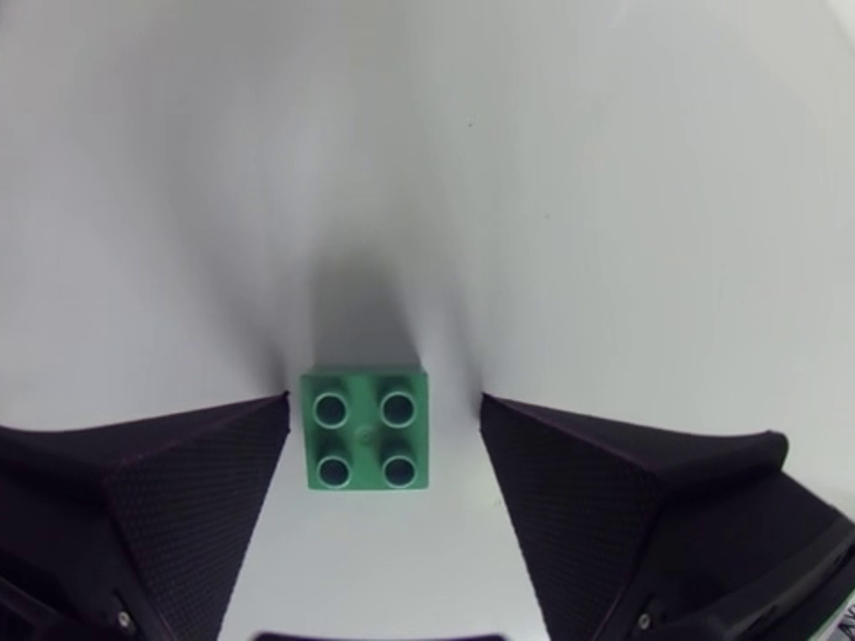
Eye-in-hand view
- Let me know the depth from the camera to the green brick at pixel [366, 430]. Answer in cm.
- 9.9 centimetres or so.
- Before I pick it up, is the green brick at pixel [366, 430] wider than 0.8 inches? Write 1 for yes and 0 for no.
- 1
